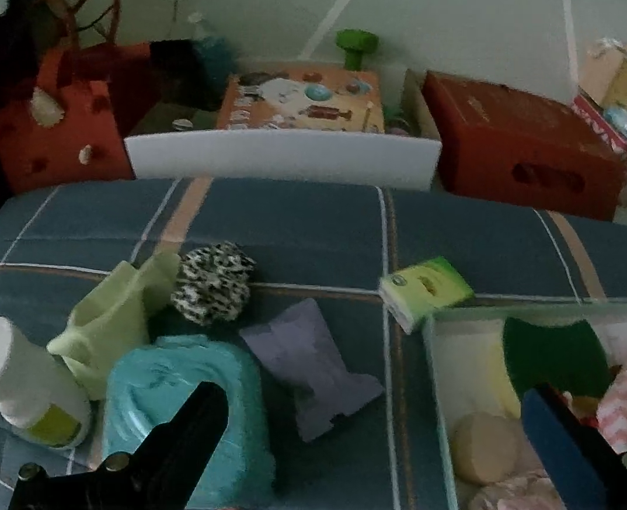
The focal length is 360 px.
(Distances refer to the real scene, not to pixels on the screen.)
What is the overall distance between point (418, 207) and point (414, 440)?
24.1cm

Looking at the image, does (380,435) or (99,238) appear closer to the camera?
(380,435)

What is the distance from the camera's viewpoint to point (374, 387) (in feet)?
0.700

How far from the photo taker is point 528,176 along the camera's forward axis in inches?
17.77

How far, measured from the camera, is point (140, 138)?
0.407 metres

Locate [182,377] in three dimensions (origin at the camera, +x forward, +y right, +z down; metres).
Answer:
(0.151, -0.062, 0.054)

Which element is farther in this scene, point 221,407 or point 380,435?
point 380,435

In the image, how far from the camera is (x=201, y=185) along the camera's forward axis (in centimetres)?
38.9

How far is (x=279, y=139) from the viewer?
1.319 feet

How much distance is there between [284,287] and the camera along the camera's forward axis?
11.40 inches

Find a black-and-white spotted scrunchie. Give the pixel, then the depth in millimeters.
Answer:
[213,280], 246 millimeters

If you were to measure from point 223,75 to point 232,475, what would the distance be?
2.052 ft

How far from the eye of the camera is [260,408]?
0.509 feet

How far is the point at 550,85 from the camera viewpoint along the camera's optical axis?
0.569 metres

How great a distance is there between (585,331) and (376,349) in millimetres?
171

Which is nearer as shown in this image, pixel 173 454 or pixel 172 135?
pixel 173 454

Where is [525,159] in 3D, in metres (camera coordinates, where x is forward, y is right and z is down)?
(0.439, 0.298, -0.145)

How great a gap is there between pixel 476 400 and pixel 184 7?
28.91 inches

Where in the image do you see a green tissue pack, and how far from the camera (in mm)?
[427,286], 264 mm

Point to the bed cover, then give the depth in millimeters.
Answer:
[316, 233], 333 millimeters

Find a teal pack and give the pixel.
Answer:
[181, 398]

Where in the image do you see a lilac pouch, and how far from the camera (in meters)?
(316, 368), 0.210 meters
